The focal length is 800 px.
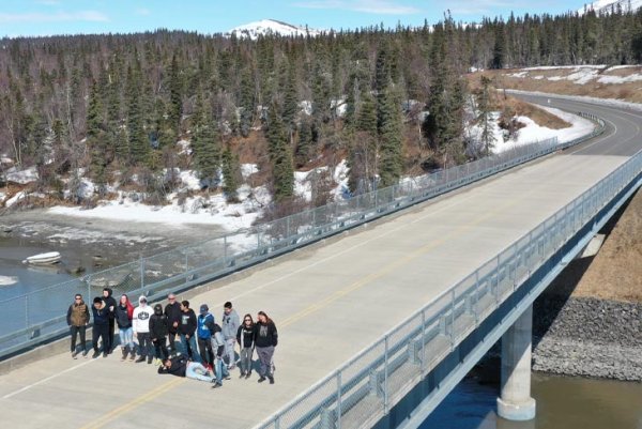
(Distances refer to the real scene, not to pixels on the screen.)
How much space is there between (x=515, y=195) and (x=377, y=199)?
872cm

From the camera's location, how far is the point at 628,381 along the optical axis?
3403 cm

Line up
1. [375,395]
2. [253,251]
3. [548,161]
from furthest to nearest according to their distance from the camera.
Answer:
[548,161], [253,251], [375,395]

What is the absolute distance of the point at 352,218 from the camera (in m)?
28.8

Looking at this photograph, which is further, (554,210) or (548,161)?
(548,161)

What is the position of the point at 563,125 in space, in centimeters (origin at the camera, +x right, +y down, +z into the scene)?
(2331, -854, 7669)

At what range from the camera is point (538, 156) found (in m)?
51.5

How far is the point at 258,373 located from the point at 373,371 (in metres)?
2.86

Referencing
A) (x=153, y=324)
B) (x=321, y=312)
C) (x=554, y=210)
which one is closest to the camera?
(x=153, y=324)

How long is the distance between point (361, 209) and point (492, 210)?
6239mm

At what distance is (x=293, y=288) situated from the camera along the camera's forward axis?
2070cm

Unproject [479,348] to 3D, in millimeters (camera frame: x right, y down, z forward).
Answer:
(3541, 2981, 17766)

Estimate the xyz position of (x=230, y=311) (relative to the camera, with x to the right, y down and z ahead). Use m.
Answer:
(-1.64, 1.77, 14.46)

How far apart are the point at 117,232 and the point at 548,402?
161 ft

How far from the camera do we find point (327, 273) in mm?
22328

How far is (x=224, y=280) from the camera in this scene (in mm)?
21312

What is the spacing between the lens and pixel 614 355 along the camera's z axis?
3503cm

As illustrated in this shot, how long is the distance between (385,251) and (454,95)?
57.4m

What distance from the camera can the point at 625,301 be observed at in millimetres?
37531

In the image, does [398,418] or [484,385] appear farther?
[484,385]

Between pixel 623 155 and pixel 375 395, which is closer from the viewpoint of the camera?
pixel 375 395

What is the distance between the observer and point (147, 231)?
234 feet

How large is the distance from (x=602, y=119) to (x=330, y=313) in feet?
216
